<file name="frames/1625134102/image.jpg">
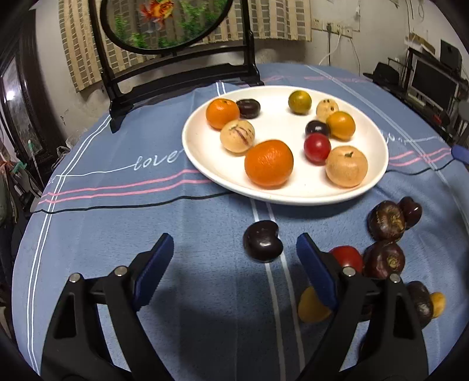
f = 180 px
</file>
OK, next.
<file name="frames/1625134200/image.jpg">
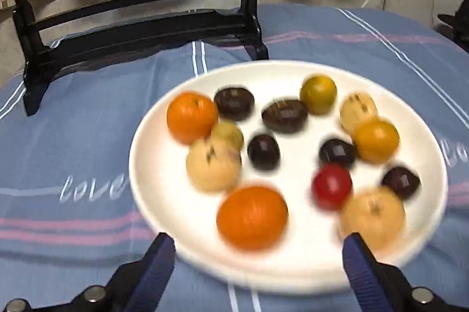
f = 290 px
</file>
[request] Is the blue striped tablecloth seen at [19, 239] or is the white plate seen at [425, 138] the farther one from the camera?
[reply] I think the white plate.
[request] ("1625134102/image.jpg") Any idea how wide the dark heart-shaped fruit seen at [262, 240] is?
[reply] I'd put it at 0.025 m.
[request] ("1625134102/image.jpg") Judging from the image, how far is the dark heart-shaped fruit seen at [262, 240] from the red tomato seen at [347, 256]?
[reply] About 0.061 m apart.
